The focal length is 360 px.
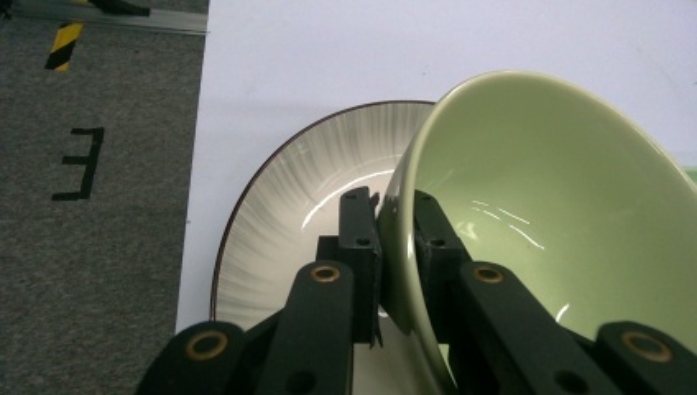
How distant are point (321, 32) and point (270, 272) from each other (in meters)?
0.163

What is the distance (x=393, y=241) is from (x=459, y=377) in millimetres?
29

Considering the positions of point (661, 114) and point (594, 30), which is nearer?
point (661, 114)

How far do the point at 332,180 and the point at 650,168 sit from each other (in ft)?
0.375

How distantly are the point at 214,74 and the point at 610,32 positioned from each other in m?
0.335

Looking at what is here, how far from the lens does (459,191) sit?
0.468 ft

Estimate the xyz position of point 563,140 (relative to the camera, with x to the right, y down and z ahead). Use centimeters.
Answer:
(7.3, -1.9, 11.9)

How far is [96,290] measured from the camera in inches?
25.49

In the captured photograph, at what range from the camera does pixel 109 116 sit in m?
0.818

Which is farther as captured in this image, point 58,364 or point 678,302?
point 58,364

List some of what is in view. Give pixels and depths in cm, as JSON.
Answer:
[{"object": "plate", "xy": [281, 223], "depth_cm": 14.4}, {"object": "bowl", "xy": [544, 216], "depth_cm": 14.3}]

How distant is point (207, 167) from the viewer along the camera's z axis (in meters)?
0.165

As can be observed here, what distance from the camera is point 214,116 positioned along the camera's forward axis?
17.9 centimetres

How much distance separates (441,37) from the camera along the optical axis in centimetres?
25.3

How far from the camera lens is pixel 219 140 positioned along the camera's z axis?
17.3cm

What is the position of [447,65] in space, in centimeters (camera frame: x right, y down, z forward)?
(6.8, -8.9, 23.9)

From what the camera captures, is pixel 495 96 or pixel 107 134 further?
pixel 107 134

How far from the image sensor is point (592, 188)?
0.127 m
